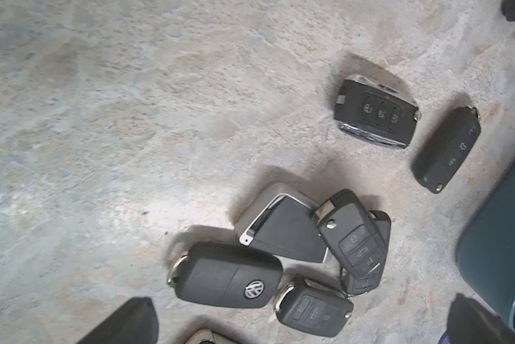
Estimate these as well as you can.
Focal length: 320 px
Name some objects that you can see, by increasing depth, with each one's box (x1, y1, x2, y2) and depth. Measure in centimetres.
1. black car key fob: [167, 242, 283, 308], 18.0 cm
2. black car key fob: [334, 74, 420, 149], 18.5 cm
3. black car key fob: [235, 182, 331, 263], 19.0 cm
4. black car key fob: [316, 189, 387, 278], 19.5 cm
5. black car key fob: [275, 275, 353, 337], 22.1 cm
6. black car key fob: [412, 107, 480, 194], 23.5 cm
7. black car key fob: [340, 211, 391, 296], 23.7 cm

